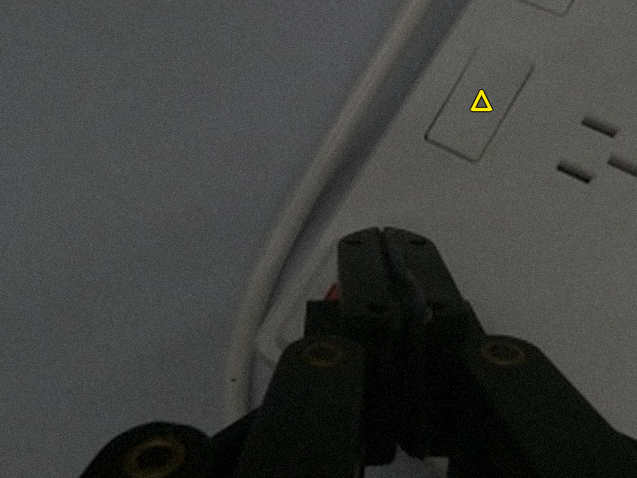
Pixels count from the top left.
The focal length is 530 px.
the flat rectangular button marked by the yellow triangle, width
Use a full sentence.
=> The physical width of the flat rectangular button marked by the yellow triangle comes out to 1.3 centimeters.
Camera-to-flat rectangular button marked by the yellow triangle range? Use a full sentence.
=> The z-distance from the camera to the flat rectangular button marked by the yellow triangle is 12.3 centimeters.
